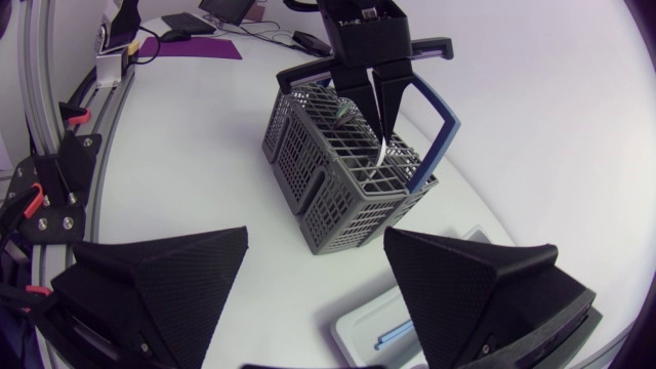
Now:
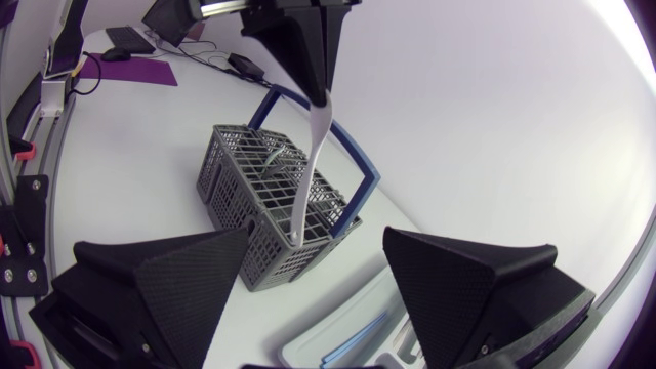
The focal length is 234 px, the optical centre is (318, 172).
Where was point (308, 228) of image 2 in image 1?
[383, 179]
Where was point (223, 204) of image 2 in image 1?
[291, 159]
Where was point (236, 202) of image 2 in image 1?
[304, 155]
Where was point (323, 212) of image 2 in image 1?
[398, 166]
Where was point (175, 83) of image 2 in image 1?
[239, 57]
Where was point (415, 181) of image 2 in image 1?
[488, 158]
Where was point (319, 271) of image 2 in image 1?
hidden
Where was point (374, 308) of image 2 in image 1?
hidden
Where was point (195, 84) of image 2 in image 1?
[259, 59]
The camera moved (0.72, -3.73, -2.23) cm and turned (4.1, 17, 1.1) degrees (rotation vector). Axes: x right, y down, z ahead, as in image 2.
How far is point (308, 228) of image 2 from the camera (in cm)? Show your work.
Match in image 1: (383, 179)
Lens distortion: small
Without the rotation = (383, 179) rotated by (-4.1, -17, -1.1) degrees = (312, 195)
Shift in y = 195 − 228 = -33 px
Pixels from centre = 195 − 172 = 23 px
Depth = (focal length × move down − pixels from centre × move ahead) / shift = (234 × (-3.73) − 23 × (-2.23)) / (-33) = (-872.82 − (-51.29)) / (-33) = -821.53 / (-33) = 24.9 cm
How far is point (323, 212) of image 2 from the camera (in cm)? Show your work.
Match in image 1: (398, 166)
Lens distortion: small
Without the rotation = (398, 166) rotated by (-4.1, -17, -1.1) degrees = (326, 182)
Shift in y = 182 − 212 = -30 px
Pixels from centre = 182 − 172 = 10 px
Depth = (focal length × move down − pixels from centre × move ahead) / shift = (234 × (-3.73) − 10 × (-2.23)) / (-30) = (-872.82 − (-22.3)) / (-30) = -850.52 / (-30) = 28.4 cm
